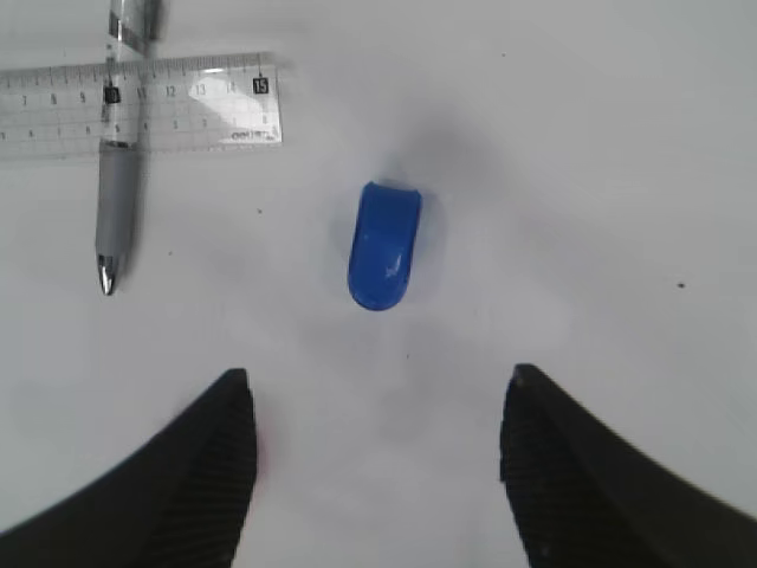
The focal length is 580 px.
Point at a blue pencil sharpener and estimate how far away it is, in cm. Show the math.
Pixel: (385, 247)
Edge pixels: (371, 310), (393, 187)
Span in pixels = sqrt((393 - 371)^2 + (310 - 187)^2) = 125 px
Actual span: about 4.0 cm
Distance = focal length * actual span / span in pixels = 580 * 4.0 / 125 = 18.6 cm
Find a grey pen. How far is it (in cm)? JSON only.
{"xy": [120, 178], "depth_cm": 20.1}
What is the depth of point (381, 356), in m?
0.222
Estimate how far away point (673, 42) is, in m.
0.191
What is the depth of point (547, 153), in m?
0.201
